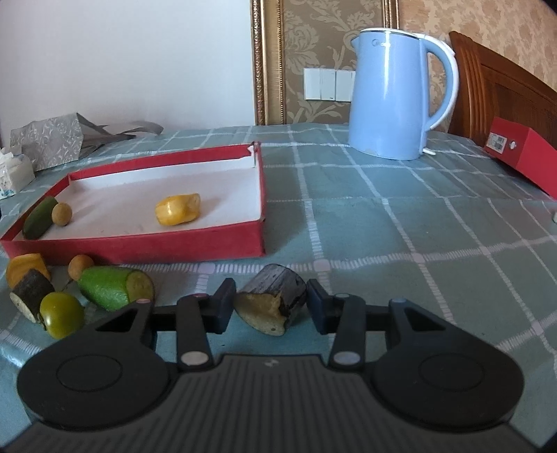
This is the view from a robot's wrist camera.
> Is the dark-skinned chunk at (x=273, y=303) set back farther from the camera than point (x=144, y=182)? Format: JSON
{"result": false}
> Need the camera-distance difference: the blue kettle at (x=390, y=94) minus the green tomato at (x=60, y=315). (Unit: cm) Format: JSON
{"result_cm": 24.6}
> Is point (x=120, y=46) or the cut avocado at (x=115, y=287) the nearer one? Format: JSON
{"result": "cut avocado at (x=115, y=287)"}
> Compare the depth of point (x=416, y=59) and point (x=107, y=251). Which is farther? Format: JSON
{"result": "point (x=416, y=59)"}
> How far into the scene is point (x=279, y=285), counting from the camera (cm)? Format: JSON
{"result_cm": 12.5}
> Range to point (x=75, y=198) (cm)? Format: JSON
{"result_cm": 32.1}
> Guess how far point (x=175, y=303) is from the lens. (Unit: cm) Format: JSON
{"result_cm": 17.1}
